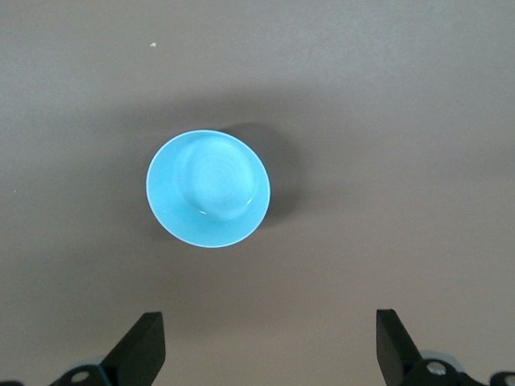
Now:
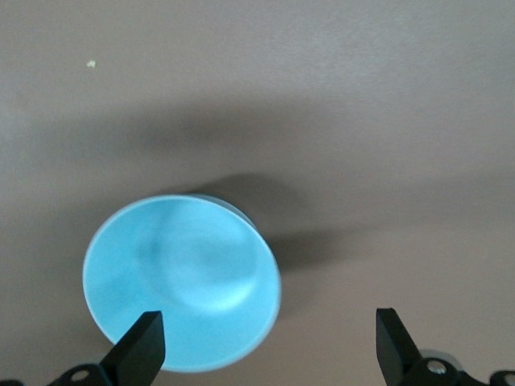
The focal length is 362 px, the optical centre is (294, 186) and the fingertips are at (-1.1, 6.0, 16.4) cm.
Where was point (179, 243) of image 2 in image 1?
[204, 167]
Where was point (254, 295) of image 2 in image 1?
[253, 206]
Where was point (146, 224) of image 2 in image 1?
[185, 151]
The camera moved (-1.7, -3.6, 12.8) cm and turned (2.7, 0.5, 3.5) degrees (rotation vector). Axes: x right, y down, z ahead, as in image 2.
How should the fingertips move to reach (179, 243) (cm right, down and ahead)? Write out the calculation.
Same point in image 1: (204, 167)
Lens distortion: small
Without the rotation = (204, 167) rotated by (-2.7, -0.5, -3.5) degrees = (200, 190)
Parallax in y = 190 - 243 = -53 px
Pixels from centre = 190 - 186 = 4 px
Depth = (focal length × move down - pixels from centre × move ahead) / parallax = (362 × (-3.6) - 4 × 12.8) / (-53) = (-1303.2 - 51.2) / (-53) = -1354.4 / (-53) = 25.6 cm
Right of the camera = (x - centre x) × depth / focal length = (179 - 294) × 25.6 / 362 = -8.1 cm
Down from the camera = (y - centre y) × depth / focal length = (243 - 186) × 25.6 / 362 = 4.0 cm
Offset = (right, down, depth) - fingertips = (-8.1, 4.0, 25.6) - (-1.1, 6.0, 16.4) = (-7.0, -2.0, 9.2) cm
Between the fingers? no
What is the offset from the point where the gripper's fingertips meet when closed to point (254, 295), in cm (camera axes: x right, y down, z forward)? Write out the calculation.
Same point in image 1: (253, 206)
Lens distortion: small
Without the rotation = (253, 206) rotated by (-2.7, -0.5, -3.5) degrees = (251, 226)
Parallax in y = 226 - 295 = -69 px
Pixels from centre = 226 - 186 = 40 px
Depth = (focal length × move down - pixels from centre × move ahead) / parallax = (362 × (-3.6) - 40 × 12.8) / (-69) = (-1303.2 - 512) / (-69) = -1815.2 / (-69) = 26.3 cm
Right of the camera = (x - centre x) × depth / focal length = (254 - 294) × 26.3 / 362 = -2.9 cm
Down from the camera = (y - centre y) × depth / focal length = (295 - 186) × 26.3 / 362 = 7.9 cm
Offset = (right, down, depth) - fingertips = (-2.9, 7.9, 26.3) - (-1.1, 6.0, 16.4) = (-1.8, 1.9, 9.9) cm
Between the fingers? no
